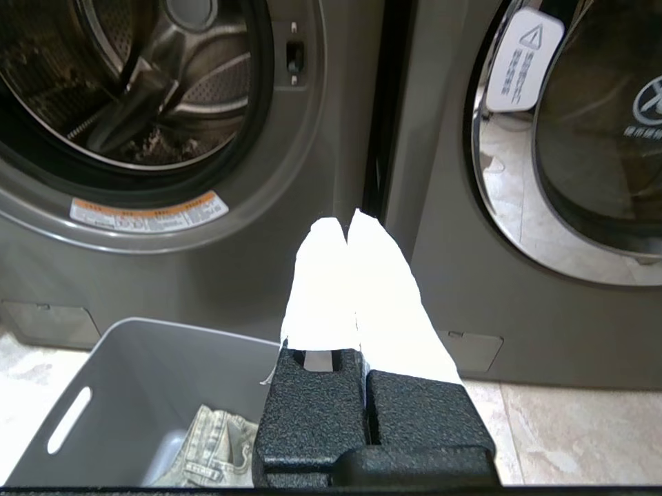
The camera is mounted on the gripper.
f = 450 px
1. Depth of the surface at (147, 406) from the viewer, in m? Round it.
approximately 0.66 m
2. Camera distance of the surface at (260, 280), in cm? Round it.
approximately 72 cm
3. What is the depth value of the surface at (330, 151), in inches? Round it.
approximately 23 in
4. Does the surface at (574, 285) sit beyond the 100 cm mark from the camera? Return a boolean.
false
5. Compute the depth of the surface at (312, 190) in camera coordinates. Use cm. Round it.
approximately 61 cm
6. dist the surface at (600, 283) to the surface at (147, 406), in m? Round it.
approximately 0.70 m
